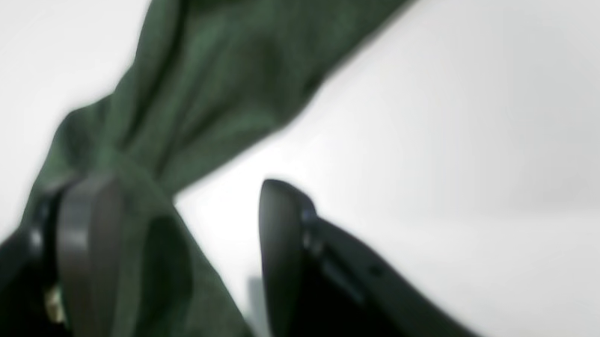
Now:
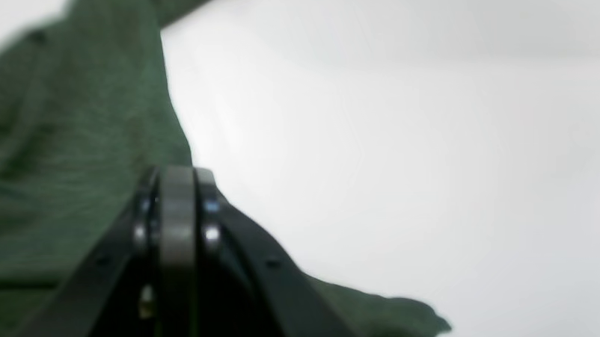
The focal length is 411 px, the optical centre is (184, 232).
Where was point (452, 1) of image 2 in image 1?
[553, 118]
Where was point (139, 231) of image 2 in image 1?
on the gripper
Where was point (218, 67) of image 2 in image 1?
[240, 216]
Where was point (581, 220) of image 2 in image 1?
out of view
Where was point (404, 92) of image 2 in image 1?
[482, 239]
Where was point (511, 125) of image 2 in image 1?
out of view
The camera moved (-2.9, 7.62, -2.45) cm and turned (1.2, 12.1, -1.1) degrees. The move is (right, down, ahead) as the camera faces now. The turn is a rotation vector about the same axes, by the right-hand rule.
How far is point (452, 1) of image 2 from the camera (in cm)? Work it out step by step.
Match in image 1: (553, 118)
Lens distortion: small
With the camera's turn undone = (553, 118) rotated by (-1.2, -12.1, 1.1) degrees = (420, 148)
Disparity in y = 148 - 1 = 147 px
Pixels from centre = 148 - 232 = -84 px
Depth = (focal length × move down - pixels from centre × move ahead) / disparity = (411 × 7.62 - (-84) × (-2.45)) / 147 = (3131.82 - 205.8) / 147 = 2926.02 / 147 = 19.9 cm
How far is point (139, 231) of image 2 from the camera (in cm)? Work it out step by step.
Match in image 1: it moves with the camera, so can't triangulate
Depth by eye ≈ 9.5 cm
